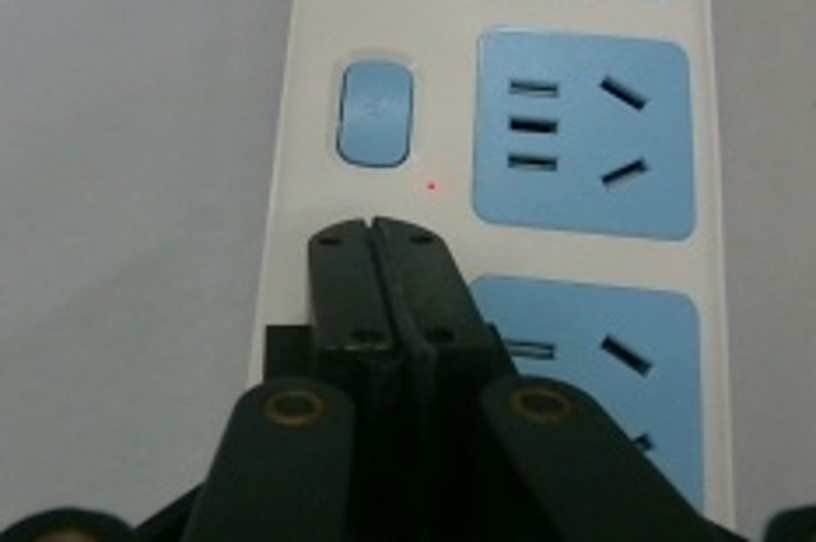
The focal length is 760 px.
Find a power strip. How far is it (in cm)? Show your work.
Position in the image: (502, 78)
Opposite edges: (278, 167), (716, 167)
Apparent size = 716 − 278 = 438 px
Actual size ≈ 6.9 cm
Depth = focal length × actual size / apparent size = 760 × 6.9 / 438 = 12.0 cm
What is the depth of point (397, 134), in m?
0.122
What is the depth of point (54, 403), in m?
0.141
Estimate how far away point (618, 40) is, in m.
0.126
